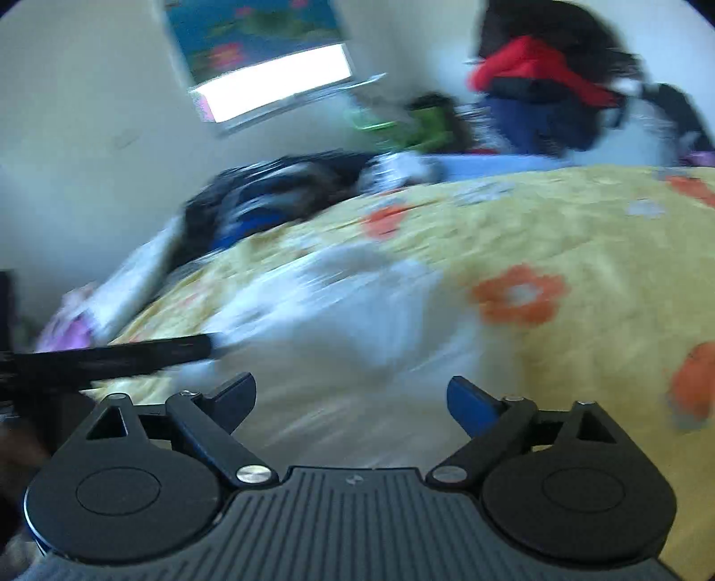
Q1. At what distance from the camera does the flower-print blind at [250, 31] appear, in meters?
A1. 1.618 meters

Q2. Which is more close to camera, point [271, 255] or point [304, 144]?
A2. Point [271, 255]

Q3. How far back from the lens is point [525, 367], in meters?
A3. 0.240 meters

Q4. Verify: point [382, 135] has smaller depth from the camera than point [552, 391].
A4. No

Q5. Estimate how far from the lens point [380, 357] is. Answer in meters.
A5. 0.204 meters

Q6. What's the depth to point [334, 39], in meters?
A6. 1.907 meters

